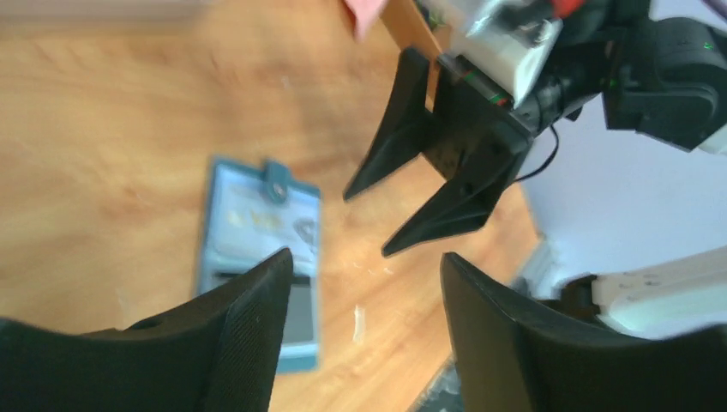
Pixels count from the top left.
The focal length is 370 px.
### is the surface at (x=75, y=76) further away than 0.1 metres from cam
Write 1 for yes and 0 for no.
1

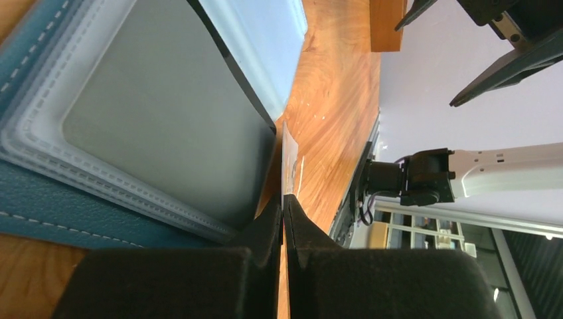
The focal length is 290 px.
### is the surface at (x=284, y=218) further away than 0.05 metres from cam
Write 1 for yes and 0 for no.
1

